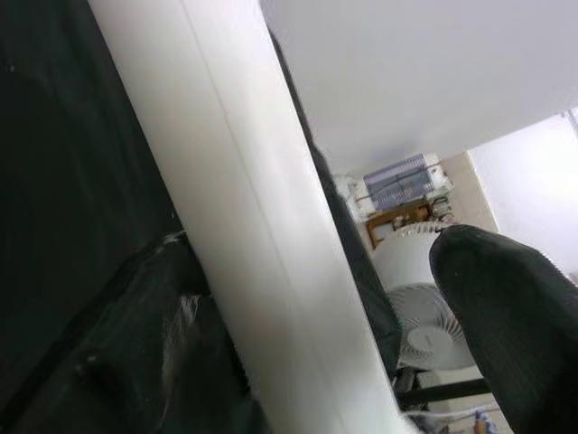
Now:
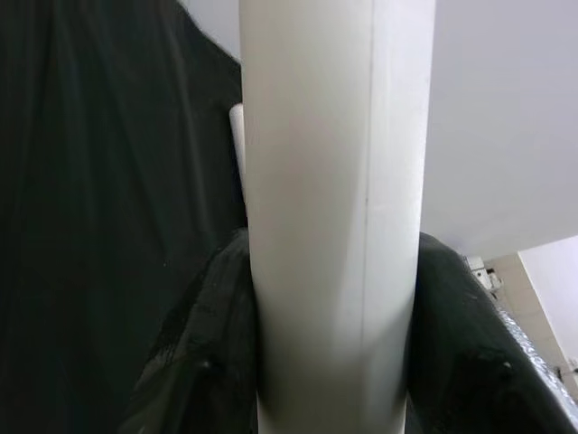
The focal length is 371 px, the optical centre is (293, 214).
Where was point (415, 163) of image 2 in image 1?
moved
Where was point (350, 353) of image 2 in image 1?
moved
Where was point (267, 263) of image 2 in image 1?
moved
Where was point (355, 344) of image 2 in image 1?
moved
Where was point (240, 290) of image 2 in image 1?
on the gripper
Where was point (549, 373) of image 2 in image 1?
on the gripper
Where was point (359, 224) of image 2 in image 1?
moved
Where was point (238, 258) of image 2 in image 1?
on the gripper
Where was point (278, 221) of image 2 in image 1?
moved
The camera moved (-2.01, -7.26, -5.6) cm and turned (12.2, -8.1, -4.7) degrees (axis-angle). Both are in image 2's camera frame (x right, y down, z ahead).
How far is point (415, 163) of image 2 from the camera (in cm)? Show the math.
In image 1: it moved, so can't triangulate
Depth ≈ 6.3 cm
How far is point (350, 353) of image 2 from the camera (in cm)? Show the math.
In image 1: it moved, so can't triangulate
Depth ≈ 6.3 cm
